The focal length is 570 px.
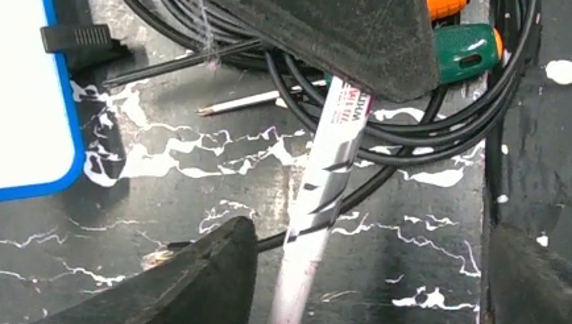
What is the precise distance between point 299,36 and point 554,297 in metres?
0.066

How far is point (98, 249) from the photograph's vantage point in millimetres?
325

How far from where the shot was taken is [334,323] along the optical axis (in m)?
0.297

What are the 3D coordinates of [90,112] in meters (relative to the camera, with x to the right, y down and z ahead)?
(-0.104, -0.027, 0.330)

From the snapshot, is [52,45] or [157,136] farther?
[157,136]

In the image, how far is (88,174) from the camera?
32.8 centimetres

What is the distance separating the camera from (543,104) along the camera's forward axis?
0.284 metres

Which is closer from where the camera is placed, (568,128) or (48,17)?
(568,128)

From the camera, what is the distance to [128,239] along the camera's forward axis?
0.322 meters

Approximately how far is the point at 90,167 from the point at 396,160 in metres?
0.166

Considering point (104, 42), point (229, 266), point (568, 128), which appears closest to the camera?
point (229, 266)

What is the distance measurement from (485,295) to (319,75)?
14.3cm

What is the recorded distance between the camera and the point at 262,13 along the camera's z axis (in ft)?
0.346

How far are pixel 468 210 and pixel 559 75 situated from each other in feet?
0.284

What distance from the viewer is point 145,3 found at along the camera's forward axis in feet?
1.067

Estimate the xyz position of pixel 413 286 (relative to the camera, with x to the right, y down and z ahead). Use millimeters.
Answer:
(66, 65, 290)

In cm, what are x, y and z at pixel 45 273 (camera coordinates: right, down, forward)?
(-12.7, 6.0, 33.0)

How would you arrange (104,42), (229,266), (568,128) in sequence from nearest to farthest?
1. (229,266)
2. (568,128)
3. (104,42)

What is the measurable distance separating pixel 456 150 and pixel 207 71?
0.140 meters

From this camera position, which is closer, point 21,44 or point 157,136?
point 21,44

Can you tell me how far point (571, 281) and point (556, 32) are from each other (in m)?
0.231

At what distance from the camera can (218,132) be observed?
0.315m

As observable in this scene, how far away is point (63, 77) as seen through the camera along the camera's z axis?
1.010 feet
